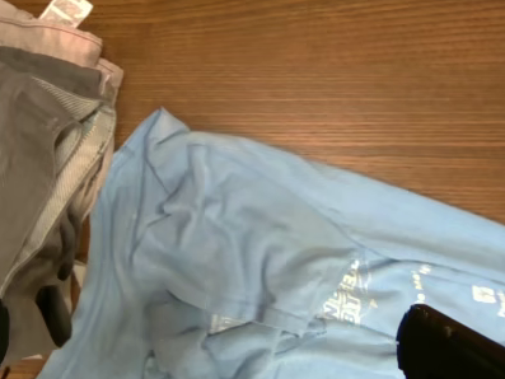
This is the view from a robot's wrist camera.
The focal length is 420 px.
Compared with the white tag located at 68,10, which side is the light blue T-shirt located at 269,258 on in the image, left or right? right
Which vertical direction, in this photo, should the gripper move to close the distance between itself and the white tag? up
